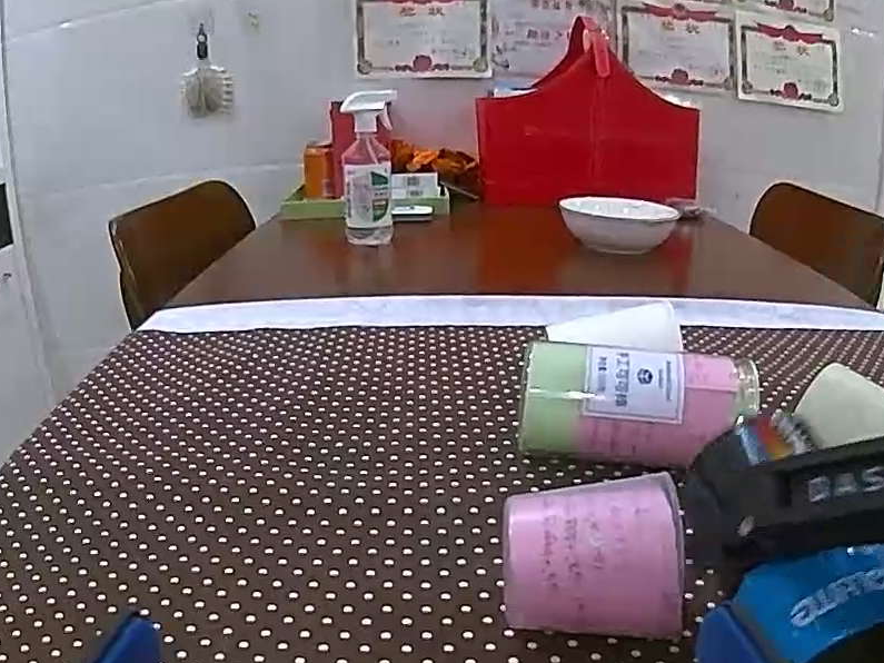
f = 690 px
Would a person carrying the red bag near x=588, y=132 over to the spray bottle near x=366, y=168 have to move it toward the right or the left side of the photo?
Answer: Left.
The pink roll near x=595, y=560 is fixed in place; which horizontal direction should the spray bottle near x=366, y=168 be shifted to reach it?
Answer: Right.
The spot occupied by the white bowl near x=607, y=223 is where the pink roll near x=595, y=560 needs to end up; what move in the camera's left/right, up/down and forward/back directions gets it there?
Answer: Right: 6.9 inches / up: 12.3 inches / forward: 23.6 inches.
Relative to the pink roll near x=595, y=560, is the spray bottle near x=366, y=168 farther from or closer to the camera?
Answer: Farther.
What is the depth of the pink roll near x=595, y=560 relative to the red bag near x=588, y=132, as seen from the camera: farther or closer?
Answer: Closer.
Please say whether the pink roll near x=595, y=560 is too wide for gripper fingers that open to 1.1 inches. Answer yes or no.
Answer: Yes.
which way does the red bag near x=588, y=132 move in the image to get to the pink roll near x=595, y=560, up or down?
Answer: Down.
